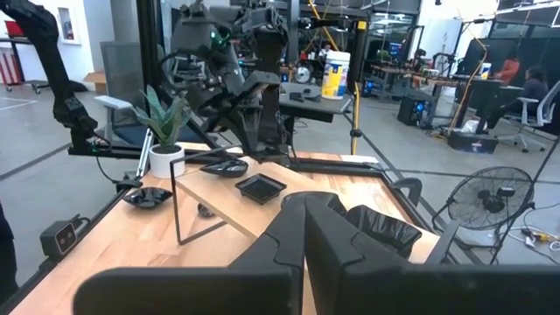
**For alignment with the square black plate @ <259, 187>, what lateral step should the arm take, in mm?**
41 mm to the left, roughly.

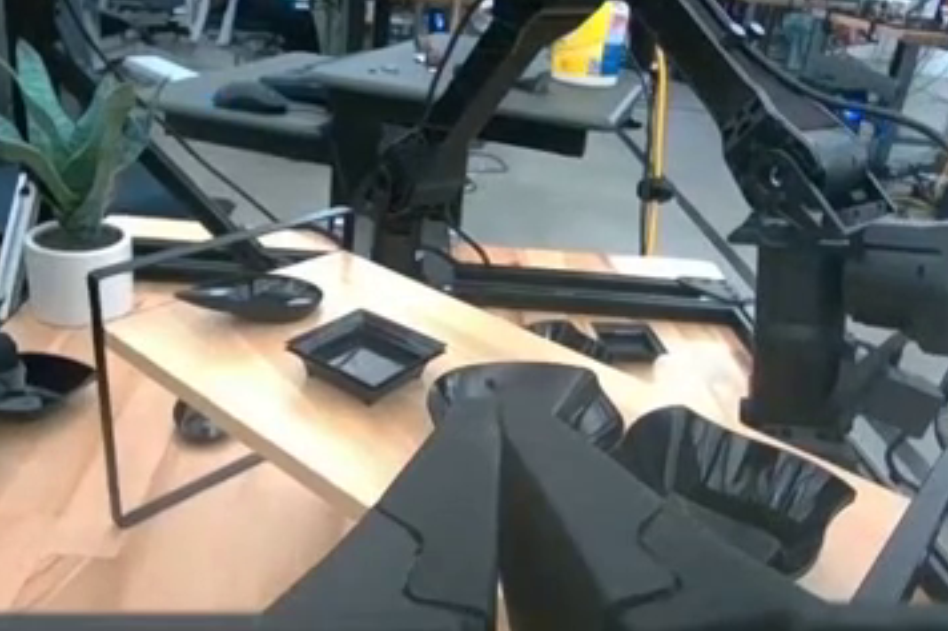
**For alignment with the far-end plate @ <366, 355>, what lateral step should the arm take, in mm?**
37 mm to the left, roughly.

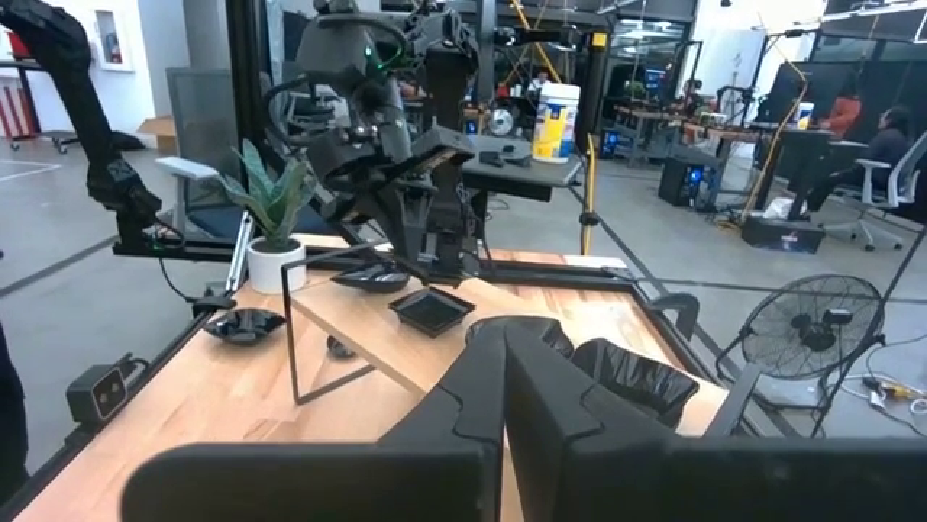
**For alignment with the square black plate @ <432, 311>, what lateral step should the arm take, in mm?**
38 mm to the left, roughly.

